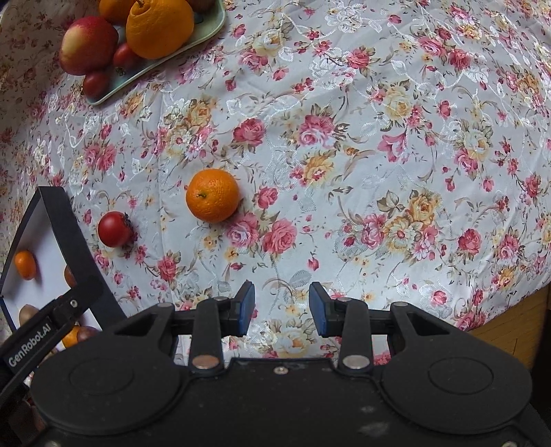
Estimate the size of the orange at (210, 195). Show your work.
Actual span ≈ 3.9 cm
Opposite edges: (186, 195), (239, 195)
Span in the image = 239 − 186 = 53 px
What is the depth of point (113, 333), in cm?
6.1
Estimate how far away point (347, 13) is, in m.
0.175
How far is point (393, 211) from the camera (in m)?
0.185
